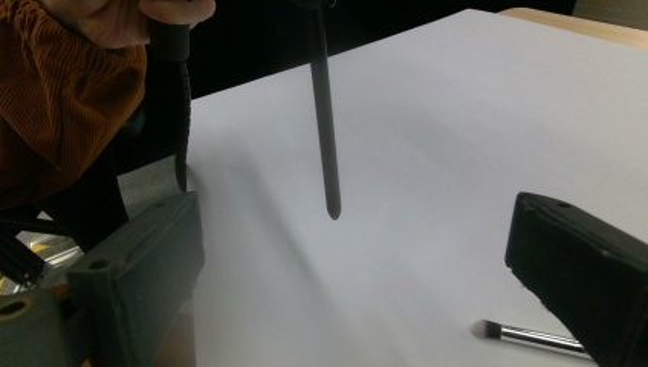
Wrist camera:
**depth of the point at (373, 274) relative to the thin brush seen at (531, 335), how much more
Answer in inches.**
1.9 inches

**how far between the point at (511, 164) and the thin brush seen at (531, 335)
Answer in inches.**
5.6 inches

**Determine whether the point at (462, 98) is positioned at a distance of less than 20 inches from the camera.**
Yes

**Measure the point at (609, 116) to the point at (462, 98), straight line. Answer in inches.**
4.9 inches

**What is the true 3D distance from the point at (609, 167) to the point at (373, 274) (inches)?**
7.7 inches

